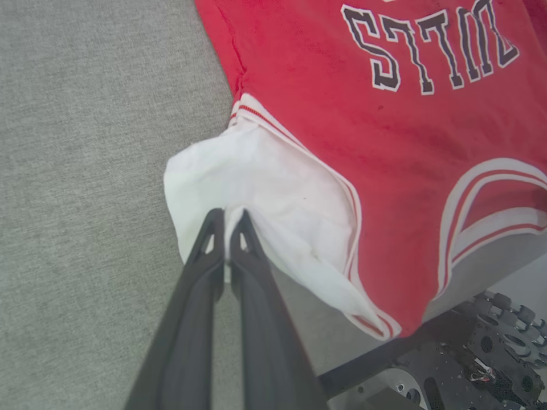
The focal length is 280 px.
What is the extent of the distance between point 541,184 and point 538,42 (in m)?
0.127

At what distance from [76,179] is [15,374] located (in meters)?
0.107

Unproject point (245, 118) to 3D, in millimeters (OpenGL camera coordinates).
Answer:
(-16, 50, -158)

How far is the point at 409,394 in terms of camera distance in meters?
0.430

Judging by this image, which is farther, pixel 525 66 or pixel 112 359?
pixel 525 66

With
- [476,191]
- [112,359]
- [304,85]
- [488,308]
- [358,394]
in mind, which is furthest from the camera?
[488,308]

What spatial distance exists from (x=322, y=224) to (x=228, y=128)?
79mm

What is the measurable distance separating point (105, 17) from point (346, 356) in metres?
0.269

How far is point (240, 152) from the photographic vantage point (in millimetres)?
151

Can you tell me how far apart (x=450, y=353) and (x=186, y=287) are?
21.20 inches

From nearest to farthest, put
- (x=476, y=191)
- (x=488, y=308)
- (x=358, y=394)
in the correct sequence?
(x=476, y=191) < (x=358, y=394) < (x=488, y=308)

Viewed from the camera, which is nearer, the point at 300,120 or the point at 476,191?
the point at 300,120

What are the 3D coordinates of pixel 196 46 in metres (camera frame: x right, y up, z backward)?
(-0.048, 0.099, -0.166)

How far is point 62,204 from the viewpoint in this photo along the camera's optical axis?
0.136m

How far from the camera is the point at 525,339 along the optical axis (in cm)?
45.9

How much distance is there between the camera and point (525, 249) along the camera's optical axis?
0.843 ft

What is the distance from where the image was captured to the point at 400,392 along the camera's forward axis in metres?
0.424

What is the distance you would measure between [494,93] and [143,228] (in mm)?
281

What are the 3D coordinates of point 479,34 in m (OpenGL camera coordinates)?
(0.167, 0.139, -0.234)

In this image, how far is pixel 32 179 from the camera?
132 millimetres

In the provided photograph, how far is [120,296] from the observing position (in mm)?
144

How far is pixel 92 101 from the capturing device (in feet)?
0.472

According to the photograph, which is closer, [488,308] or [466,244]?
[466,244]
